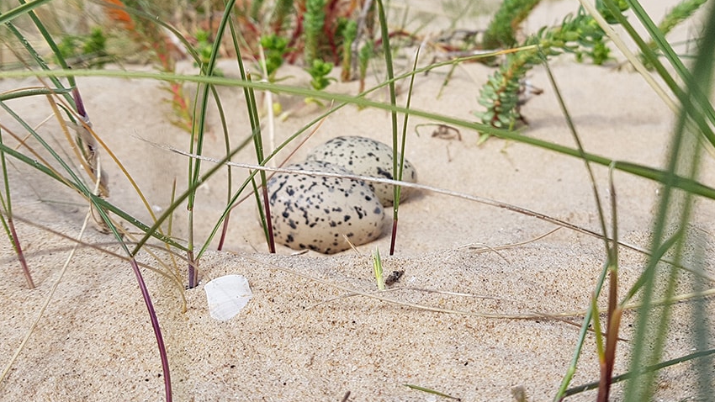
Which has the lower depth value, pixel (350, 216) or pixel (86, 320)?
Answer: pixel (86, 320)
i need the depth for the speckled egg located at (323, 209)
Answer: ~418 millimeters
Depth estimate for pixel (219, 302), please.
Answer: ~328 millimeters
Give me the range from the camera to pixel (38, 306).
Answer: ~330 millimeters
